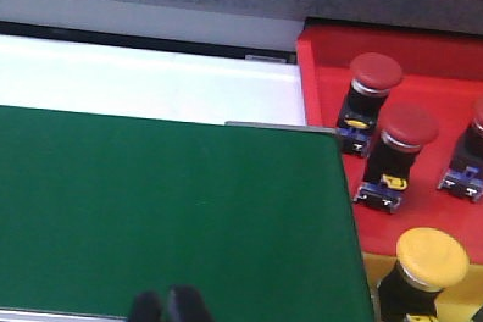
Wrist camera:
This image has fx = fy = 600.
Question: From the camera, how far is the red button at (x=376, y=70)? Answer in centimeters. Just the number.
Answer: 43.6

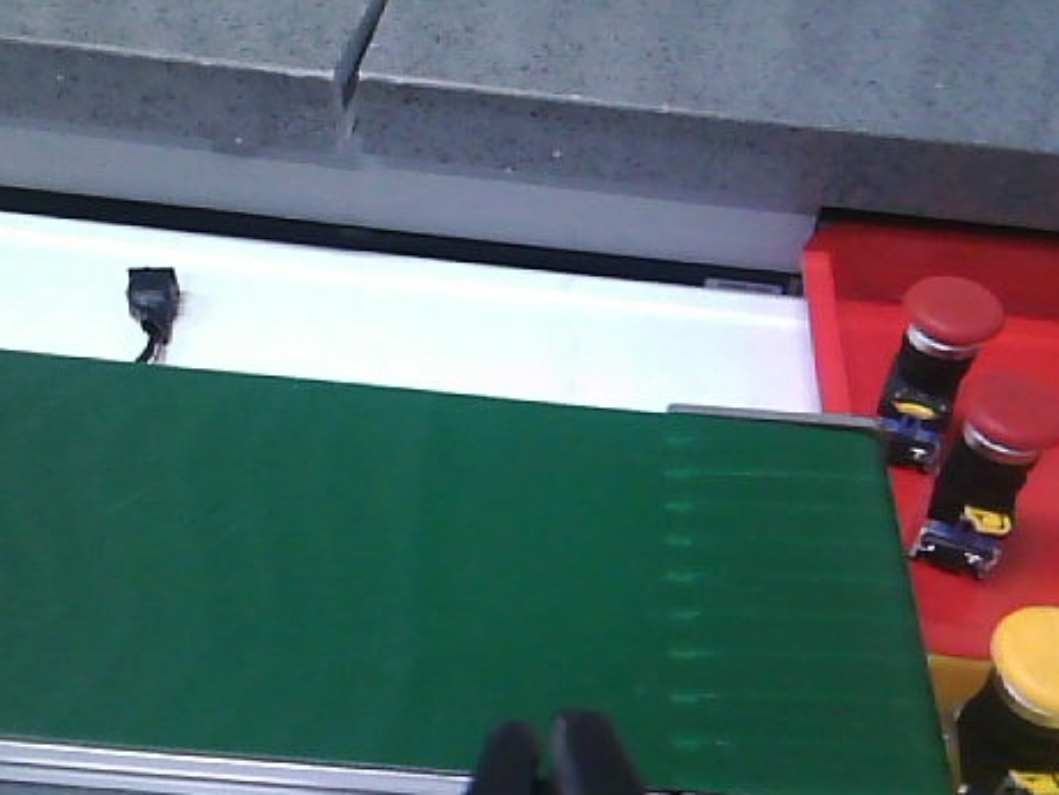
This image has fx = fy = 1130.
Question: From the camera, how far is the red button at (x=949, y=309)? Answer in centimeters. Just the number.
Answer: 43.4

